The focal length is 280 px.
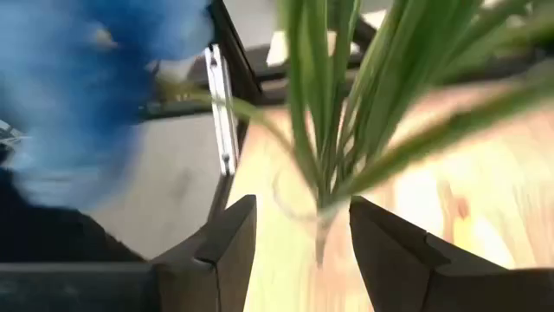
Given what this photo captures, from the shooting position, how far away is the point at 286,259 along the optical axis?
26.6 cm

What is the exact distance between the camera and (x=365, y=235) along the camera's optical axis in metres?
0.089

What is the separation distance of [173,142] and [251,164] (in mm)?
148

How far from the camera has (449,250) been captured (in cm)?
6.6

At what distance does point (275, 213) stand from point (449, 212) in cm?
16.3

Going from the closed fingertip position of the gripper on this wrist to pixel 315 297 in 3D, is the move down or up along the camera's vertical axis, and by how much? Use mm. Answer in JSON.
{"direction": "down", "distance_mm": 101}

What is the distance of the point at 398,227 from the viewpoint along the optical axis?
3.09 inches

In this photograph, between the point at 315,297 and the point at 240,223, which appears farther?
the point at 315,297

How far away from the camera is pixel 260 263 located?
0.271 meters

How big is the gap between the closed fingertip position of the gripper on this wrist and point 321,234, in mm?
172

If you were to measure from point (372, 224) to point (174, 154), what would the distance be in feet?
1.211

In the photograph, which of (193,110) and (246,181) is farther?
(193,110)

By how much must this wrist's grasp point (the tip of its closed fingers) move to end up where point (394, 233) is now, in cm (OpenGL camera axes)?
(2.0, -0.2, 3.5)

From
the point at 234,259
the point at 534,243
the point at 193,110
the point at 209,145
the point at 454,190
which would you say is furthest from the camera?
the point at 193,110

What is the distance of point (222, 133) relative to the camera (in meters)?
0.348

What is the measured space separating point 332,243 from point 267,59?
30.7cm

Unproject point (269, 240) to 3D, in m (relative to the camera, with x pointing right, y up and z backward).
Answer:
(-0.009, -0.083, -0.282)

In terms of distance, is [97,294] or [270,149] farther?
[270,149]

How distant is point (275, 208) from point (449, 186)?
0.170 m

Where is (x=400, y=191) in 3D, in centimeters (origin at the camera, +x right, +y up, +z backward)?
(11.8, -3.3, -27.1)

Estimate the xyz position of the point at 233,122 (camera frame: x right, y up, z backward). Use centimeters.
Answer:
(-5.7, 4.5, -35.3)

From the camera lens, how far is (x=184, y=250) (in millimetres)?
62

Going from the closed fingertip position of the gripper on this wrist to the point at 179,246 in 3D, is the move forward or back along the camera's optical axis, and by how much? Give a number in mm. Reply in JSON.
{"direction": "back", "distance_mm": 44}

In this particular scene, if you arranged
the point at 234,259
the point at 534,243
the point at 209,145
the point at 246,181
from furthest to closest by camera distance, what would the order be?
the point at 209,145 > the point at 246,181 > the point at 534,243 > the point at 234,259

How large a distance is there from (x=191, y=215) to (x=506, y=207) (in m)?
0.311

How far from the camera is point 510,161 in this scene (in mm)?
255

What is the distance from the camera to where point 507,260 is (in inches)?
8.37
